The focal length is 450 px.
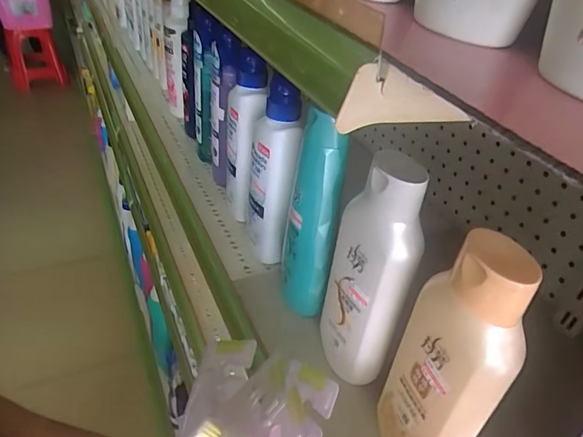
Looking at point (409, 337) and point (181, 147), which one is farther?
point (181, 147)

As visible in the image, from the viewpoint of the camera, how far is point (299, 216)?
42.1cm

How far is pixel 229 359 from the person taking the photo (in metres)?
0.325

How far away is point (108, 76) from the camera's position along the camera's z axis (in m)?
1.444

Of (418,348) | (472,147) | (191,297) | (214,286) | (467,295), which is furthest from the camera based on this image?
(191,297)

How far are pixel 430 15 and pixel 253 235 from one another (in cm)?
35.8

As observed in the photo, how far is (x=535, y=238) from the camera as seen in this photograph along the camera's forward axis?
1.757 ft

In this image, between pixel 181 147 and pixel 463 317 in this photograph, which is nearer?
pixel 463 317

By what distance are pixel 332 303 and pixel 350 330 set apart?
29 millimetres

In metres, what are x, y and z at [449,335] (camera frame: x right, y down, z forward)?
(0.095, 0.071, 0.269)

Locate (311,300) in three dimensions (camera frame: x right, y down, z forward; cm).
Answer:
(2.1, 8.4, 45.6)

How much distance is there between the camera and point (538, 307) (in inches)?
21.33

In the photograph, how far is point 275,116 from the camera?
45.0 cm

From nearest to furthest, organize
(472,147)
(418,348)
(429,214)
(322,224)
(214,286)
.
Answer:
(418,348), (322,224), (214,286), (472,147), (429,214)

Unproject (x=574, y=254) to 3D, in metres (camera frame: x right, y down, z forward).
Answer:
(0.316, 0.040, 0.497)

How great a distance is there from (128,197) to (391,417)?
4.358ft

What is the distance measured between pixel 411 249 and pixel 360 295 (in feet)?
0.189

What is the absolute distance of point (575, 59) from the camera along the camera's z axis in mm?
158

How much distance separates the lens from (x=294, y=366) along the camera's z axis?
0.304 m

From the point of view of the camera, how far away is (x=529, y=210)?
54.0cm

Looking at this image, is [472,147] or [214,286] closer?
[214,286]

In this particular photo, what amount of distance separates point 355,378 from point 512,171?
0.330 metres

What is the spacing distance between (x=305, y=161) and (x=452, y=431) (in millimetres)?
233
